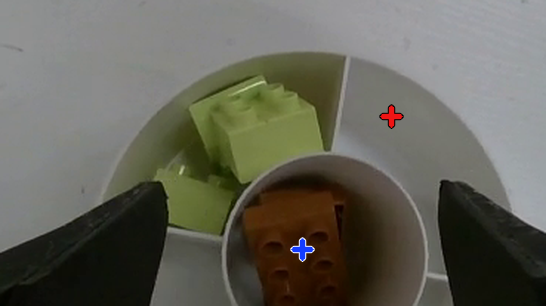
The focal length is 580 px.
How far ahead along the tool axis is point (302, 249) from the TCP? About 0.6 inches along the axis.
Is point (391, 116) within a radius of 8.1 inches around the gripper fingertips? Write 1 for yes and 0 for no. 1
